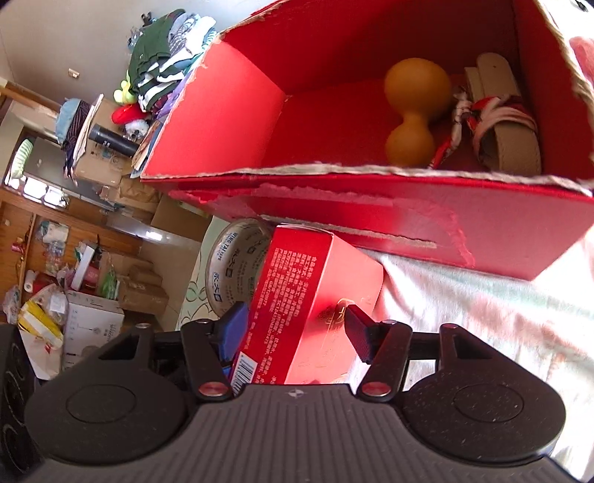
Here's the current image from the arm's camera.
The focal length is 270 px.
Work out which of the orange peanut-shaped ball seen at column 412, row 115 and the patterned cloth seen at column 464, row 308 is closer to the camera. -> the patterned cloth
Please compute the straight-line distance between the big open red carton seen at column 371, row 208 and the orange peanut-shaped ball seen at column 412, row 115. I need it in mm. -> 116 mm
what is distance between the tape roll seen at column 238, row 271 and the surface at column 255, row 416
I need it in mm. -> 200 mm
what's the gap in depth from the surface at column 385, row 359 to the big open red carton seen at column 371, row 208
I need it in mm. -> 34 mm
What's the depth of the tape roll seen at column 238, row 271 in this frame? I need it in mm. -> 243 mm
